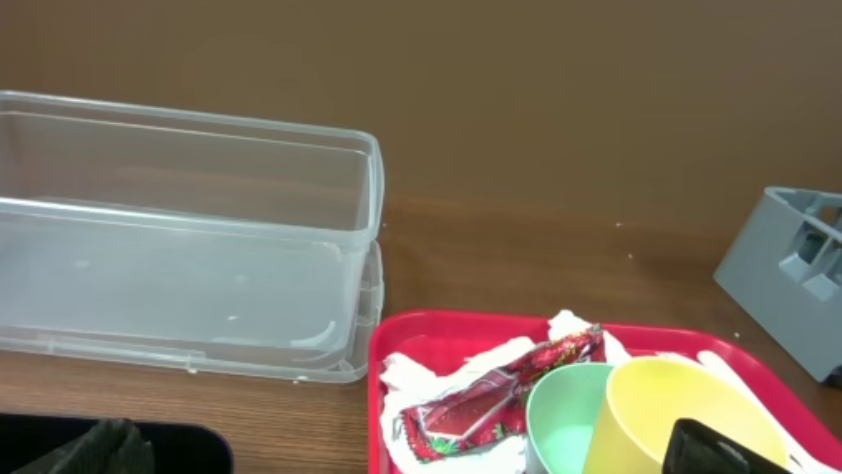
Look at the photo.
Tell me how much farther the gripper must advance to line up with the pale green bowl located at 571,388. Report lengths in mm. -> 177 millimetres.
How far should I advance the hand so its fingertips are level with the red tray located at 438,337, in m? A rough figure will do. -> 0.26 metres.
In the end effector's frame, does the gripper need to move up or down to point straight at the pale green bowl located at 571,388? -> Down.
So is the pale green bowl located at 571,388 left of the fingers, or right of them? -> Right.
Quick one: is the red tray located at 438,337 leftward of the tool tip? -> No.
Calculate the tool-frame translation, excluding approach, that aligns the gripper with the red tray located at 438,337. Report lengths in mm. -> Right: 21 millimetres / down: 154 millimetres.
